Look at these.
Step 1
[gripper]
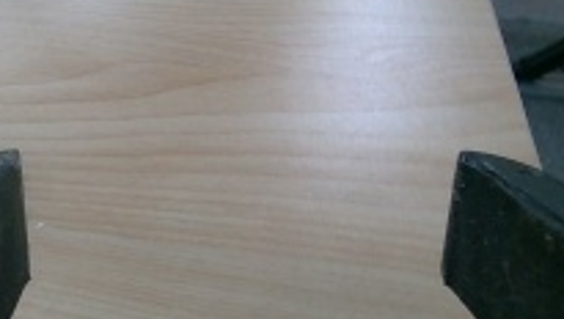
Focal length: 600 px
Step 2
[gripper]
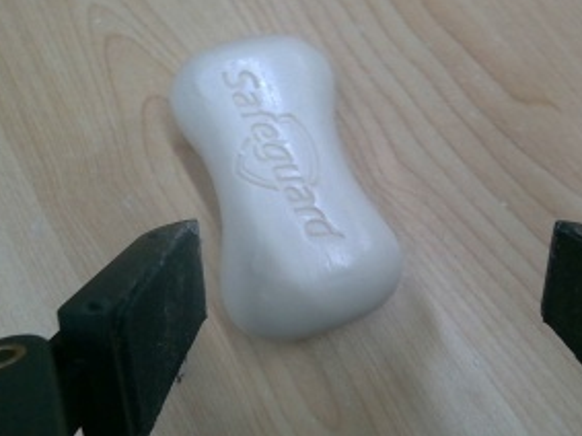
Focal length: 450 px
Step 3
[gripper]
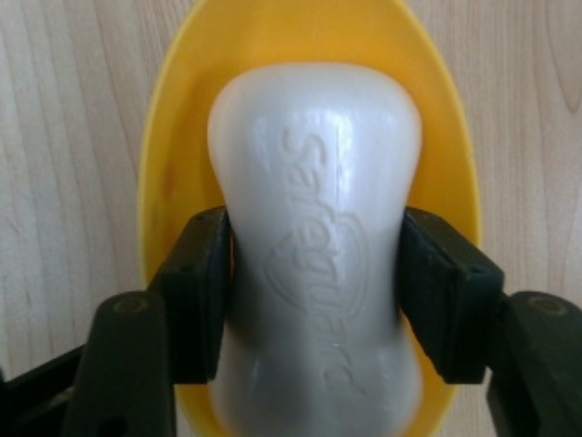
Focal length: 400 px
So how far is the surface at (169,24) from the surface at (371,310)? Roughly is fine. 11 cm
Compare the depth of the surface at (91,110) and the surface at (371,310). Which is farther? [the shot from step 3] The surface at (91,110)
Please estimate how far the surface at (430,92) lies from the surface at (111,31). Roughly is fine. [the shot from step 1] 13 cm
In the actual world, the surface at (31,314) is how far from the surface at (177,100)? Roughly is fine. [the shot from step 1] 9 cm
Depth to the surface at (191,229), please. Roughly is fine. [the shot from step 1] 16 cm
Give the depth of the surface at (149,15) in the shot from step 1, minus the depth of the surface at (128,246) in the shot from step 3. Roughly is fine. 11 cm
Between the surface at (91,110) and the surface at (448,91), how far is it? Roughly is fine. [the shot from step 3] 12 cm
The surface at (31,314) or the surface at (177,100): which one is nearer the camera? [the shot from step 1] The surface at (31,314)
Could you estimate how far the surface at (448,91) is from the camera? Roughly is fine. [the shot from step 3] 14 cm
